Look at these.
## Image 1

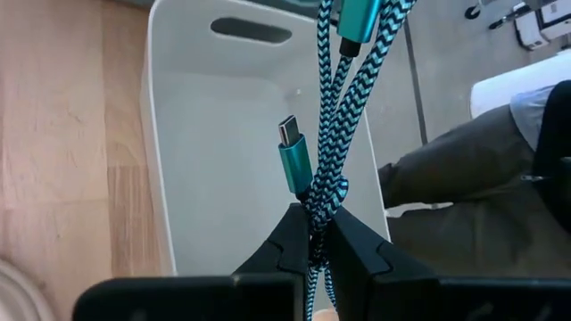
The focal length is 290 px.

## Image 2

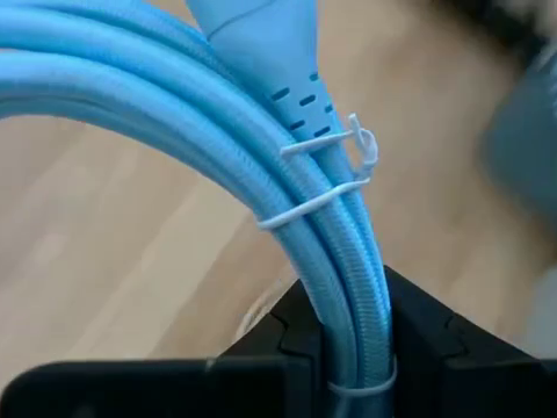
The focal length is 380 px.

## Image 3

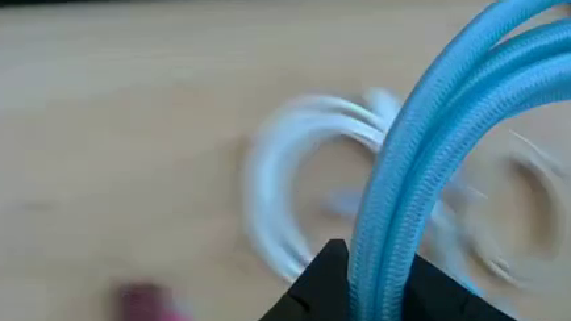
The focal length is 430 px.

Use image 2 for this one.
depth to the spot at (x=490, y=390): 4 cm
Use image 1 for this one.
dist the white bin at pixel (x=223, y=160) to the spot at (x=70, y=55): 12 cm
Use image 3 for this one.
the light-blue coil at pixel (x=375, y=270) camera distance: 8 cm
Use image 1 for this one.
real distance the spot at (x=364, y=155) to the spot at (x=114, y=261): 18 cm
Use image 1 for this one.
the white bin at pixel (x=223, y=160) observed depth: 22 cm
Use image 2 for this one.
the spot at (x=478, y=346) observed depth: 6 cm
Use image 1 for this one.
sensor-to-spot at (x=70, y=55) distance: 18 cm
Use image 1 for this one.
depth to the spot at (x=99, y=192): 17 cm
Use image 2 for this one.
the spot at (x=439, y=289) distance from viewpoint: 31 cm
